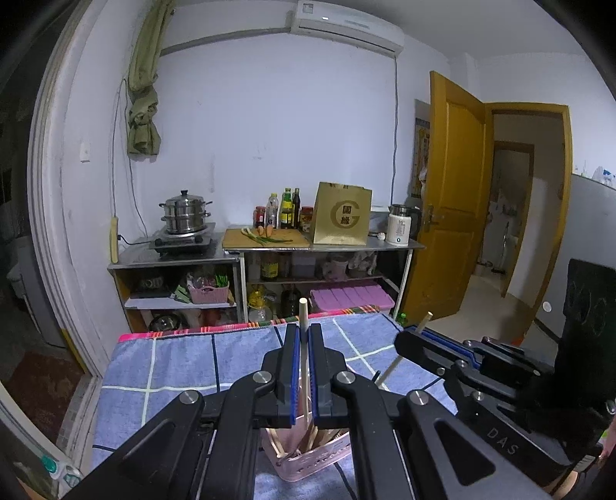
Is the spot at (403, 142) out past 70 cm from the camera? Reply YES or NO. YES
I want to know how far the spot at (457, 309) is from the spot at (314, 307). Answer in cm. 148.6
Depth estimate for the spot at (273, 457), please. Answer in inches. 10.4
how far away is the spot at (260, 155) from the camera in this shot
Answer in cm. 137.4
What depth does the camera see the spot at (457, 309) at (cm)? 192.6
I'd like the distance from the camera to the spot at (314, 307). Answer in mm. 1478
